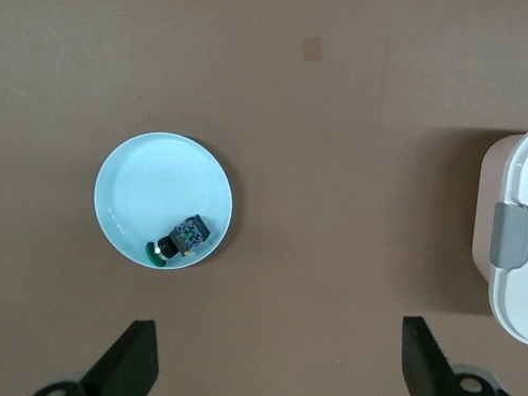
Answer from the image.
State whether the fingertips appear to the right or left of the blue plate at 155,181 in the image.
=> right
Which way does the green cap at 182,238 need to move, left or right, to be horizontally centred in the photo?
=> right
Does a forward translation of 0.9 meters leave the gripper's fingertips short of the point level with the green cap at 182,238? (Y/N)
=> N
